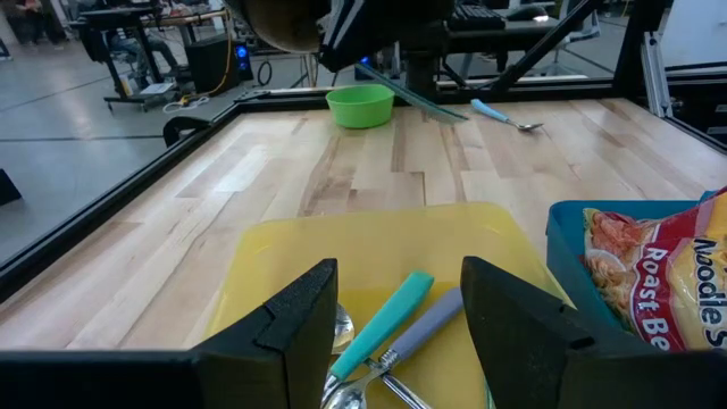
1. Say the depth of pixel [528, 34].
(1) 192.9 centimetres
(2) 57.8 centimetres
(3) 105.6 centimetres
3
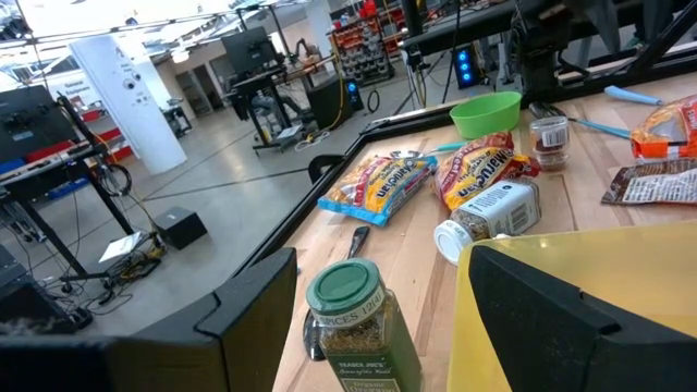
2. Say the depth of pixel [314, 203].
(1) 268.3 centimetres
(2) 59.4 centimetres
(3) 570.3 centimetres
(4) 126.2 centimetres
2
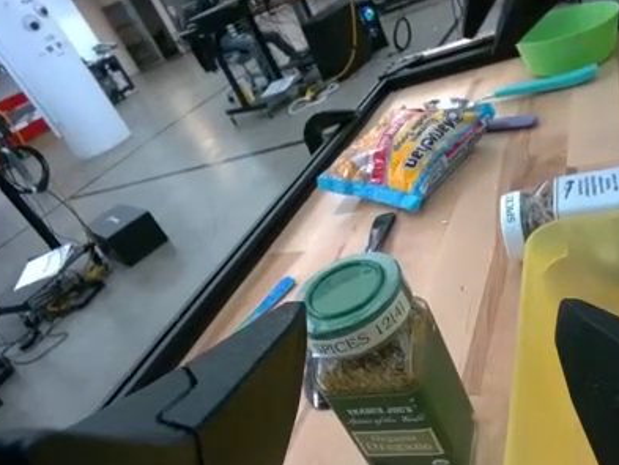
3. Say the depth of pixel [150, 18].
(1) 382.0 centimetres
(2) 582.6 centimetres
2
